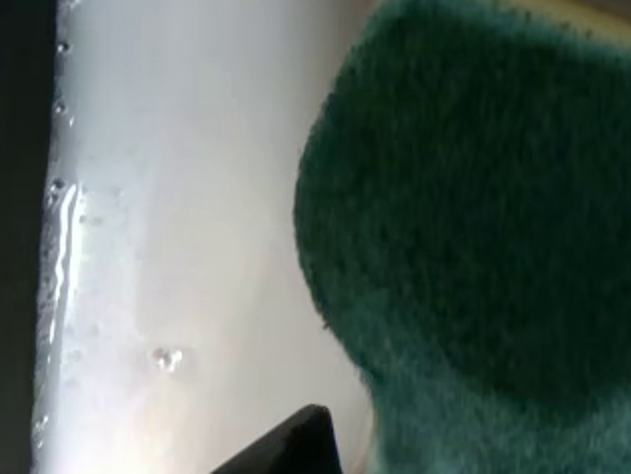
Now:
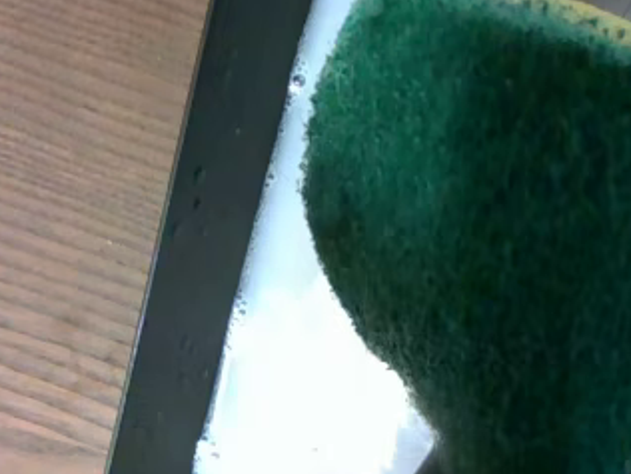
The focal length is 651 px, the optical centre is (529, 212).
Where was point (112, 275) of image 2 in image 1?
out of view
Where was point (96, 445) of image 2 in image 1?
out of view
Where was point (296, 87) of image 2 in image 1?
[58, 29]
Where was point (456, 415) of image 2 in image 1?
on the gripper
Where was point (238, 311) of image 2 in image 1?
[37, 387]
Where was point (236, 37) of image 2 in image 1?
out of view
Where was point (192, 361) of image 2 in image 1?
out of view
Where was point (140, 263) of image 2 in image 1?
out of view
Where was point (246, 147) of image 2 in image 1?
out of view
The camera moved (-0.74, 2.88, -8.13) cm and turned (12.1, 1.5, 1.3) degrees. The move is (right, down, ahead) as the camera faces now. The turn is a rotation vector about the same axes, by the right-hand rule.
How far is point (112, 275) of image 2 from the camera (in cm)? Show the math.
Same point in image 1: out of view, so can't triangulate
Estimated depth ≈ 19.0 cm
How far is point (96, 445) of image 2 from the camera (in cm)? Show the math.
Same point in image 1: out of view, so can't triangulate
Estimated depth ≈ 19.9 cm
